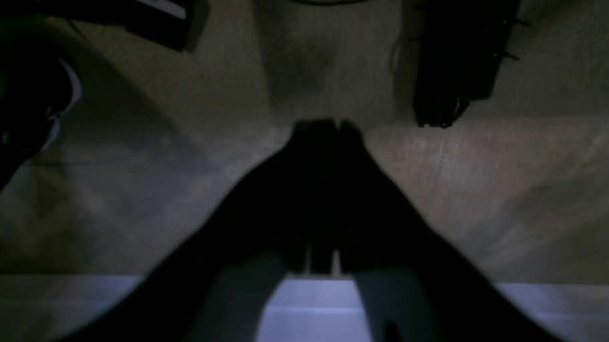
### Please tell me the depth of the point at column 108, row 51 as seen from the camera. Report lengths in centimeters. Number only.
66.6

### what depth is the point at column 92, row 229 at
Report lengths in centimeters. Number only.
106.3

### Is the point at column 520, row 149 nearer the camera than the point at column 540, row 234, or is it the reverse?
point at column 520, row 149

### What's the camera depth reading for the point at column 466, row 115, in centimeters? Number only.
71.3

### What's the camera depth reading for the point at column 557, row 272, in centimeters? Number only.
103.6

